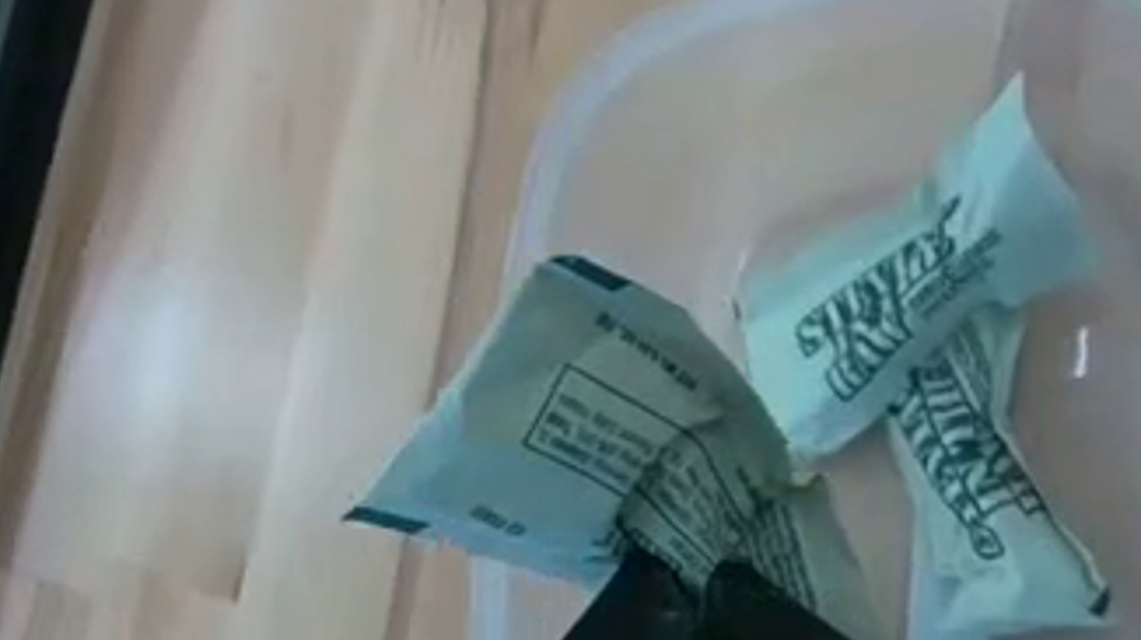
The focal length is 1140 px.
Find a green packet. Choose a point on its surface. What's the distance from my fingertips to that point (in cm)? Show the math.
Where the fingertips would meet: at (692, 611), depth ≈ 11.0 cm
Green packet: at (1009, 557), depth ≈ 15.2 cm
Forward = object depth − fingertip depth = 15.2 − 11.0 = 4.2 cm
Right of the fingertips ≈ 4.7 cm
Down from the fingertips ≈ 0.0 cm
Straight-line distance = √(forward² + right² + down²) = √(4.2² + 4.7² + 0.0²) = 6.3 cm
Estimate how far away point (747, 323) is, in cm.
18.0
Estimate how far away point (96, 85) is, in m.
0.282
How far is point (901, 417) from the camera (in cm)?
16.3
